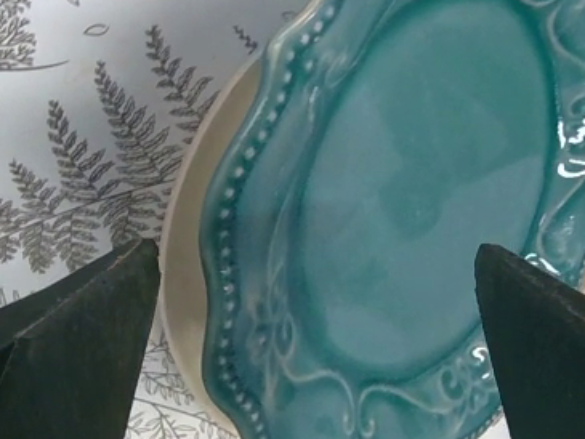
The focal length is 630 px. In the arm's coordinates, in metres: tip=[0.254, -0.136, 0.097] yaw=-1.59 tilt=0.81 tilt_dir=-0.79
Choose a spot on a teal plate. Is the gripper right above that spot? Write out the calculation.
Teal plate: at (438, 111)
Going straight down, the gripper lands at: (194, 181)
Gap right in the picture ≈ 0.064 m
Gap up in the picture ≈ 0.022 m
Picture right, in the arm's axes = (cos(yaw), sin(yaw)) = (cos(-1.59), sin(-1.59)) = (-0.019, -1.000)
Picture up, in the arm's axes = (-sin(yaw), cos(yaw)) = (1.000, -0.019)
Move = gap right × picture right + gap up × picture up = 0.064 × (-0.019, -1.000) + 0.022 × (1.000, -0.019) = (0.021, -0.064) m
Goal = tip + move = (0.254, -0.136) + (0.021, -0.064) = (0.275, -0.200) m
Length of the move = √(0.021² + (-0.064)²) = 0.067 m
Lined up (within 0.02 m)? 0.067 ≥ 0.02, so no
